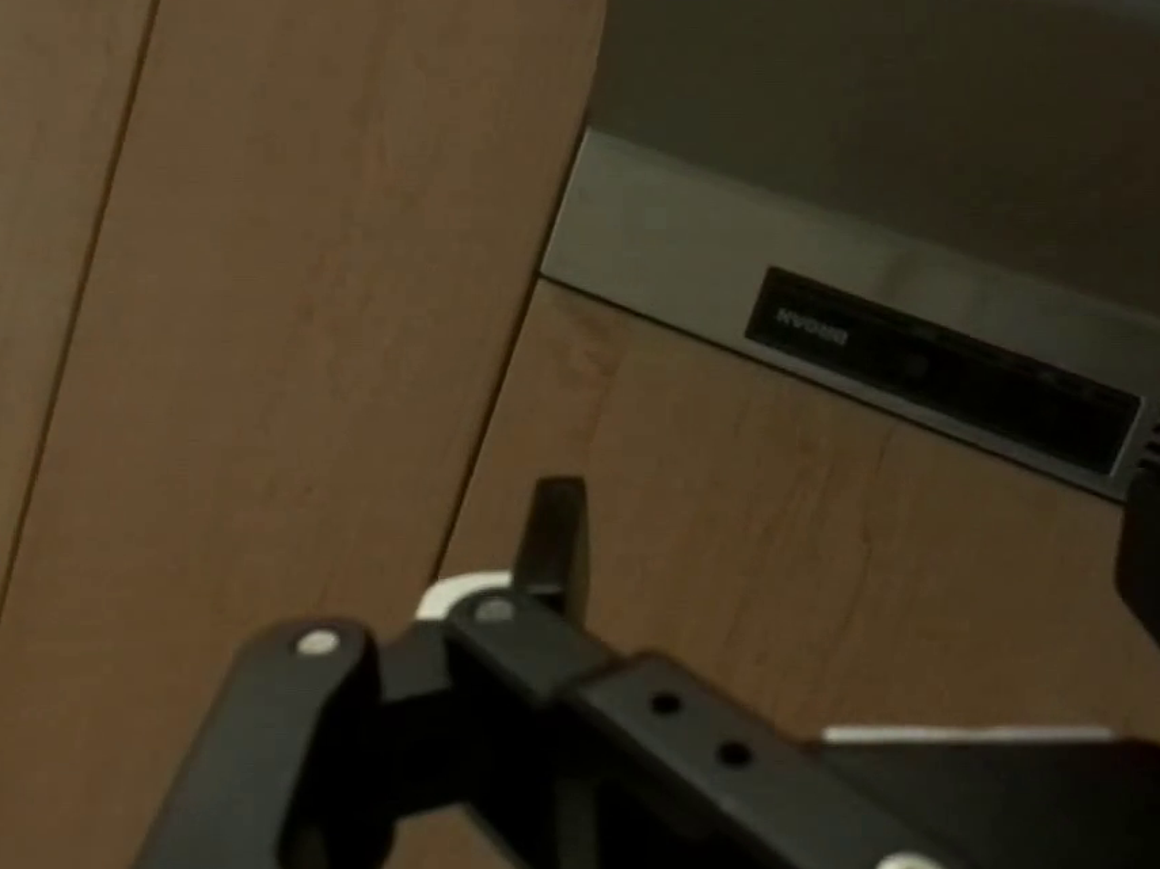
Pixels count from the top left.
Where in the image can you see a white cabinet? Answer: No white cabinet in view, so I can't say.
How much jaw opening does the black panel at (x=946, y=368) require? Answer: Roughly 3.0 centimeters.
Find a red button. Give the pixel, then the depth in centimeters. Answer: I'd need a view that shows the red button, and this one doesn't.
